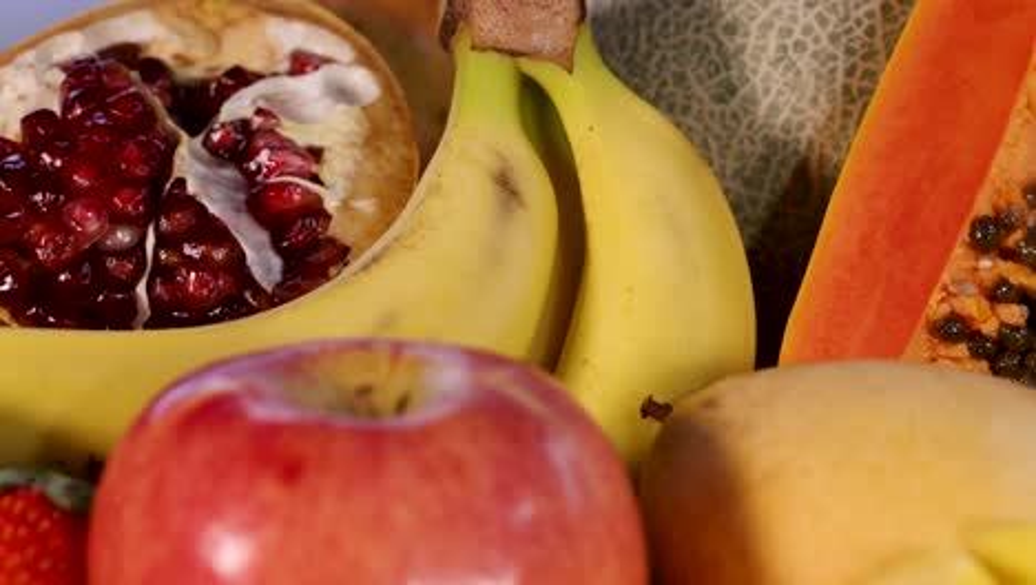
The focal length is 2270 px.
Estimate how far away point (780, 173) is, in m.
0.491
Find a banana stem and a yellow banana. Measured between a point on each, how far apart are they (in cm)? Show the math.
Banana stem: at (483, 87), depth ≈ 44.2 cm
Yellow banana: at (643, 255), depth ≈ 43.0 cm
Offset across the image ≈ 4.5 cm
Depth offset = 44.2 − 43.0 = 1.2 cm
Distance = √(offset across the image² + depth offset²) = √(4.5² + 1.2²) = 4.7 cm
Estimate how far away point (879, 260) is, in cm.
44.3
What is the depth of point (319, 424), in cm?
31.4
